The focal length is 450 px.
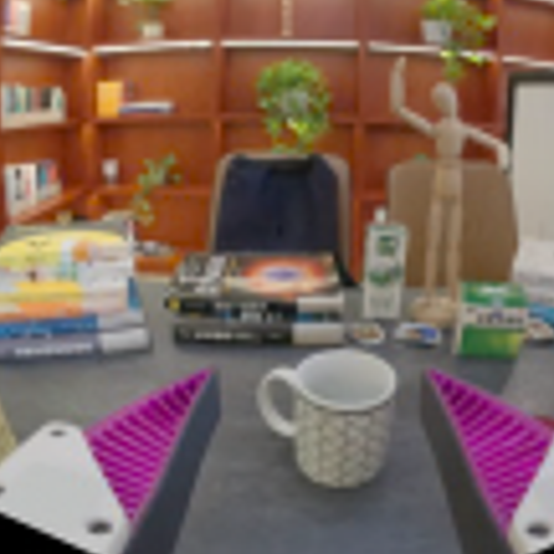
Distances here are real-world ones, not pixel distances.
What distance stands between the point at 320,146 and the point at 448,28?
99.3cm

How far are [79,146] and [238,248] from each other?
1.854m

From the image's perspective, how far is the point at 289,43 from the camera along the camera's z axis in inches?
85.88

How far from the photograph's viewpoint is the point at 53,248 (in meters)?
0.561

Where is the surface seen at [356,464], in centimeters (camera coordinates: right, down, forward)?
(5.9, 15.1, 33.0)

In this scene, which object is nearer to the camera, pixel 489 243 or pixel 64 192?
pixel 489 243

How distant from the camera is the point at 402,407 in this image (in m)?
0.442

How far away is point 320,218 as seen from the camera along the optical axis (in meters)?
1.153

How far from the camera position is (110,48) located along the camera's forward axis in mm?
2256

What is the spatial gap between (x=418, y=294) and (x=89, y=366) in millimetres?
484

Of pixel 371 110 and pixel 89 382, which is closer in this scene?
pixel 89 382

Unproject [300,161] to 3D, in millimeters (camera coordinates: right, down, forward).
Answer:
(60, -307, 1170)

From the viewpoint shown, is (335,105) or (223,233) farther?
(335,105)

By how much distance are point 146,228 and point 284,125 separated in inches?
42.58

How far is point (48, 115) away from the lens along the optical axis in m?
2.177

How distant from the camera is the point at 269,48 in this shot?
2299 millimetres

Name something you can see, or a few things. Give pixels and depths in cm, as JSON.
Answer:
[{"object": "dark grey table", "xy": [320, 530], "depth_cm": 30.0}, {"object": "white patterned mug", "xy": [335, 412], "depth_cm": 30.8}, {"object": "pale label", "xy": [387, 264], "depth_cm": 58.7}]

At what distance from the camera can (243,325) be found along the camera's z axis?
559mm
